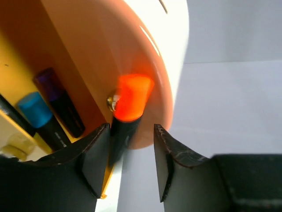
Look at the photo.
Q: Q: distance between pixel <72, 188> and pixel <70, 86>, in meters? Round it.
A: 0.18m
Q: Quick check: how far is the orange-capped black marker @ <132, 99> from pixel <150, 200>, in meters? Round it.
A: 0.58m
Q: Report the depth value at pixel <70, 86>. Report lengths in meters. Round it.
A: 0.23m
